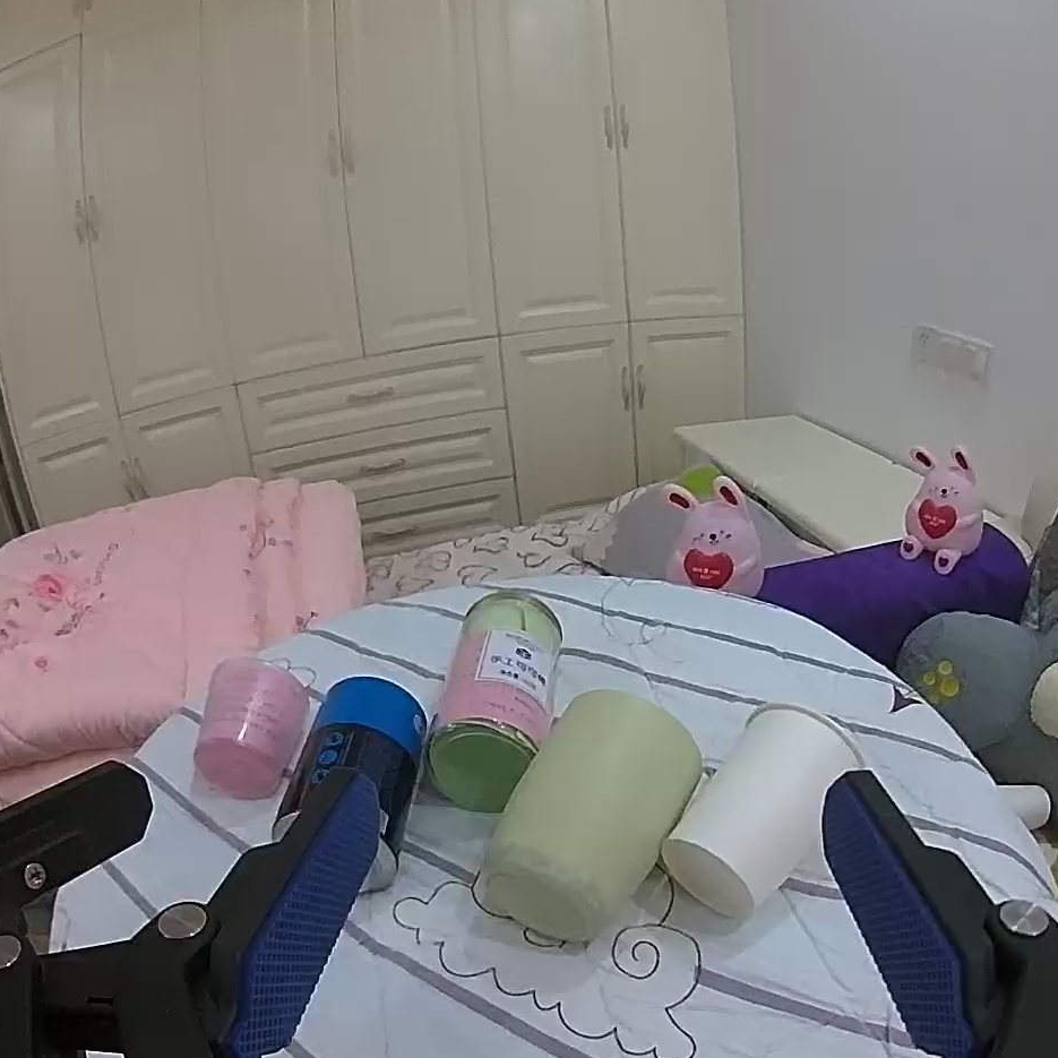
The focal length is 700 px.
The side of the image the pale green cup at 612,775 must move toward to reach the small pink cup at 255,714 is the left.
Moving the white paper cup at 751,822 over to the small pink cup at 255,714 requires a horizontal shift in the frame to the left.
